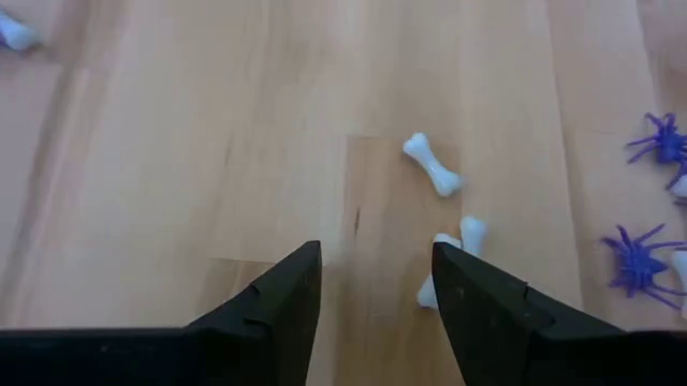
can u tell if the purple spider located at 638,266 is left or right of gripper
right
can u tell if the white bone located at 473,226 is left or right of gripper
right
How far ahead, along the approach direction, is the purple spider located at 638,266 from the gripper fingers?
1.4 centimeters
how far forward must the claw go to be level with the white bone located at 473,226
1.5 centimeters
